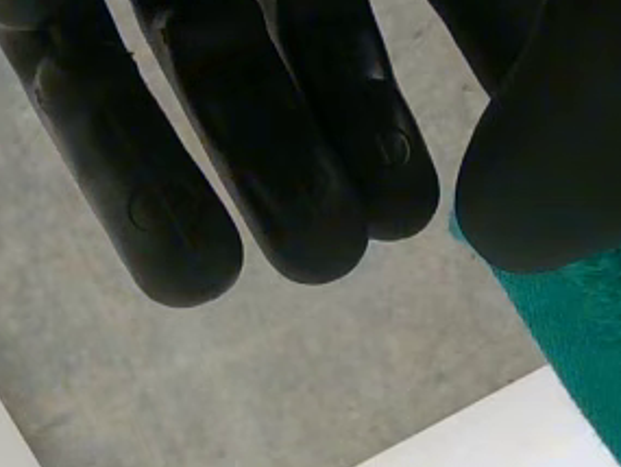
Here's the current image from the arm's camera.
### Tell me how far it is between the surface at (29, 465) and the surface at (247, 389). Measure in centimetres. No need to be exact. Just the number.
16

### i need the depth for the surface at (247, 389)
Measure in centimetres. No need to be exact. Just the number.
64

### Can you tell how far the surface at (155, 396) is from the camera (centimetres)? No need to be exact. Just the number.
65

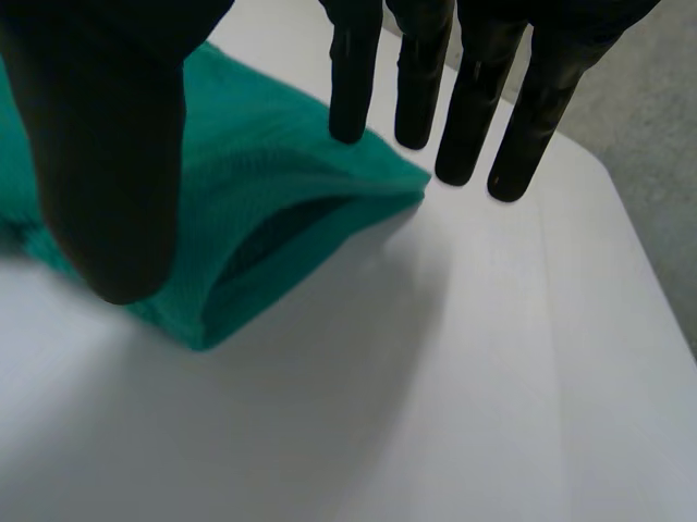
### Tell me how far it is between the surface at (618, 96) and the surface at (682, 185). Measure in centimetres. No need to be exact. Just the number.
16

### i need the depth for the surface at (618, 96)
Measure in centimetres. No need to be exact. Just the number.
57

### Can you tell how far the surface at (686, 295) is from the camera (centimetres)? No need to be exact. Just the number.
69

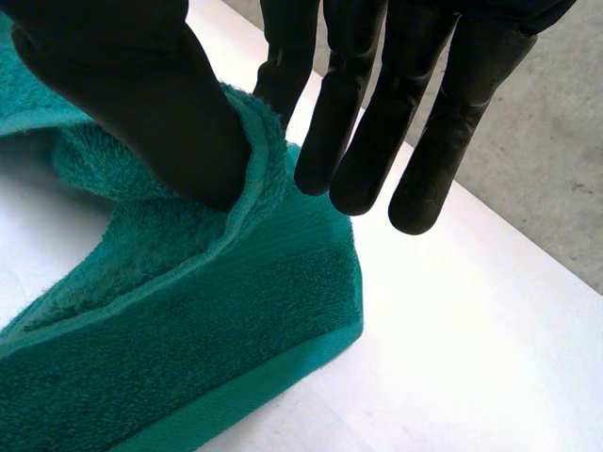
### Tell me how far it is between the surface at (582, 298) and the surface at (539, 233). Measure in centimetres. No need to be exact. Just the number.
13

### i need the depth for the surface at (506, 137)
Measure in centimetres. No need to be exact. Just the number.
58

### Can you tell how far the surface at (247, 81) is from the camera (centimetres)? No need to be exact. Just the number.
50

